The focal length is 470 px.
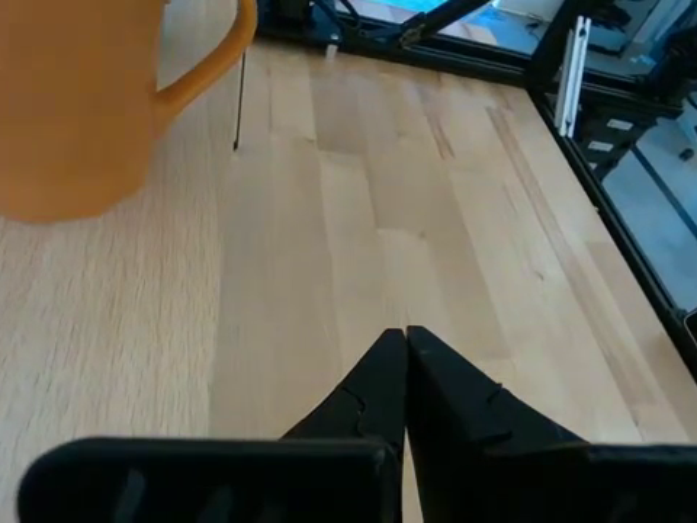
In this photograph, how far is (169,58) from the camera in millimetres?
260

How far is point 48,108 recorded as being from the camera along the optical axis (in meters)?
0.14

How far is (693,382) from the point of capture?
412mm

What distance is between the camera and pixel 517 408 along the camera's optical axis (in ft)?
0.22

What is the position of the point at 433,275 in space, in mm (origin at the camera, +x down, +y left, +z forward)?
(12, -76, 416)

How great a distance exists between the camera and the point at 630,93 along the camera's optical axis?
74.3cm

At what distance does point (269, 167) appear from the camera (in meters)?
0.45

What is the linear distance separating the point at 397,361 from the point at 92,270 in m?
0.13

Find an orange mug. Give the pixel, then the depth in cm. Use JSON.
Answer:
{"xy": [38, 100], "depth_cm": 13.9}

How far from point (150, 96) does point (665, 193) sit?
10.179 ft

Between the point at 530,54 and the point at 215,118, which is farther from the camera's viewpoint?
the point at 530,54

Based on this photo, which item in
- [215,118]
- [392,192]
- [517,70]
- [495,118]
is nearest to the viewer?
[215,118]

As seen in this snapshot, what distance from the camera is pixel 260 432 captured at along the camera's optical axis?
29.3 cm

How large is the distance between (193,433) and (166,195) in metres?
0.10

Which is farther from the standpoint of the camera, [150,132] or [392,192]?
[392,192]

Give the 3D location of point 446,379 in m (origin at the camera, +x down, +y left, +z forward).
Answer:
(0.019, -0.016, 0.076)

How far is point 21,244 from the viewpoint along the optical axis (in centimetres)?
16.9

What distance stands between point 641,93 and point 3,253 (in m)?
0.88
